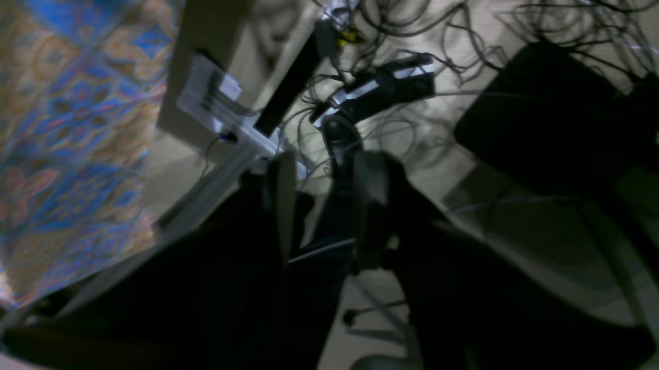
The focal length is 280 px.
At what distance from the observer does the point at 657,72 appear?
0.320 metres

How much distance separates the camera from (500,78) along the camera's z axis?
14.52 inches

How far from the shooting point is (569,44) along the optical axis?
33.0 cm
